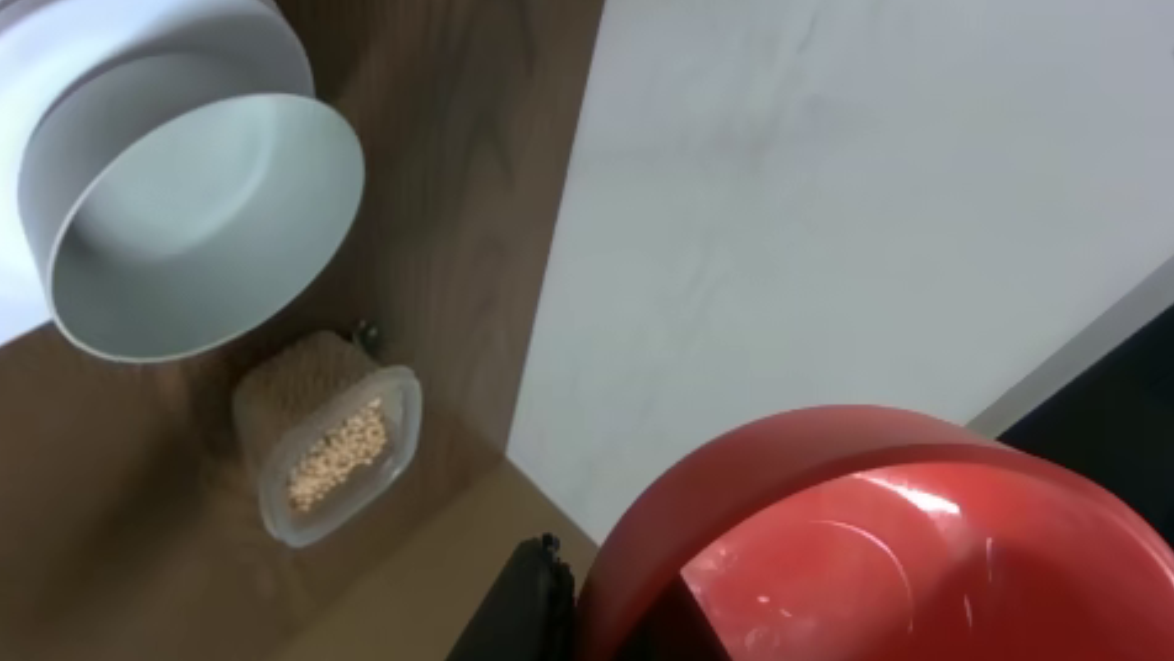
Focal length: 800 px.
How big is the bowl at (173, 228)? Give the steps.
Real size ≈ 11.3 cm
Edges: (32, 250), (355, 142)
Size in pixels = √((355 - 32)² + (250 - 142)²) = 341 px
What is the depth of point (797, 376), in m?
0.616
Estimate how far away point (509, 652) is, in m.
0.066
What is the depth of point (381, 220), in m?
0.512
